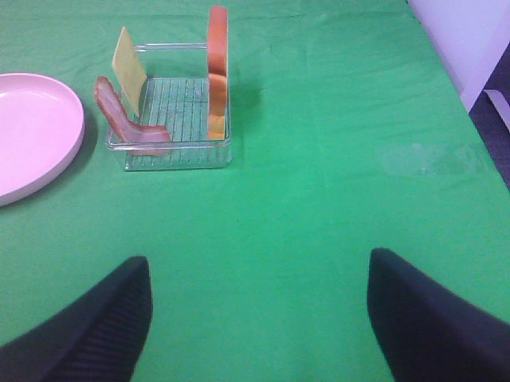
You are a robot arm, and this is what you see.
(1) Seen from the camera, does reaching the bread slice located at (x=217, y=72) from its left put the hand between the cheese slice located at (x=129, y=69) and the bread slice located at (x=217, y=72)?
Solution: yes
(2) Turn the photo upside down with a half-turn. Is the cheese slice located at (x=129, y=69) then to the right or left of the bread slice located at (x=217, y=72)?
Solution: right
